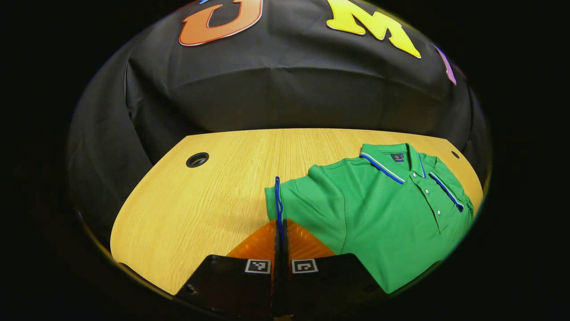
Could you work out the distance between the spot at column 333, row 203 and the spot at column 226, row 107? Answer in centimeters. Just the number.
34.5
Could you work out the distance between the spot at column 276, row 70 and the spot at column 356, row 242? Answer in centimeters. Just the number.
38.4
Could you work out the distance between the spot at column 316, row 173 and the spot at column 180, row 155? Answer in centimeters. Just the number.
30.6
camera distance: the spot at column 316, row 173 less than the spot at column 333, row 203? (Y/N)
N
